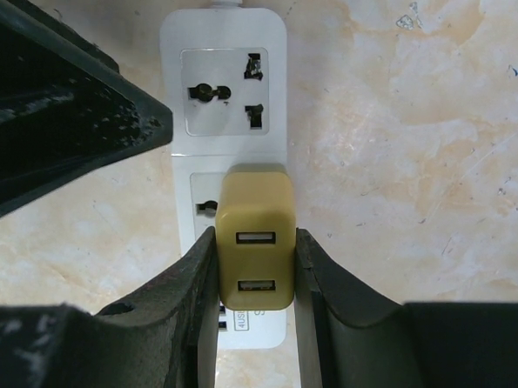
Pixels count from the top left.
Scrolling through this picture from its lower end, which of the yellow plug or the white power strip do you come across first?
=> the yellow plug
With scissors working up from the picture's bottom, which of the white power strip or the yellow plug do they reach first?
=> the yellow plug
